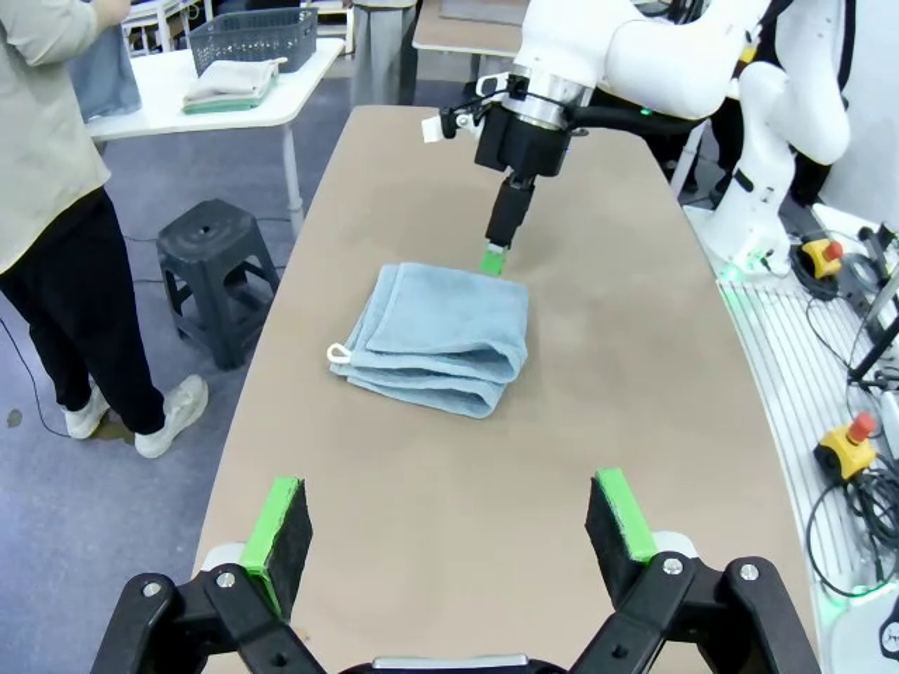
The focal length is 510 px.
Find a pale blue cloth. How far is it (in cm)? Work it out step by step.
Position in the image: (436, 340)
Endpoints: (359, 317), (526, 358)
Size in the image = √((526 − 359)² + (358 − 317)²) = 172 px
Real size ≈ 19.1 cm
Depth = focal length × real size / size in the image = 510 × 19.1 / 172 = 56.6 cm
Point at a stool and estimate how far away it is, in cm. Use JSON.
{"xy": [207, 246], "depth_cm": 130.0}
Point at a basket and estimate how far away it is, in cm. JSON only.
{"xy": [267, 34], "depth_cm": 101.0}
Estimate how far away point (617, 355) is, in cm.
56.7
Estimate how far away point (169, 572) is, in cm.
113.8
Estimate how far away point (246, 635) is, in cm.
7.5
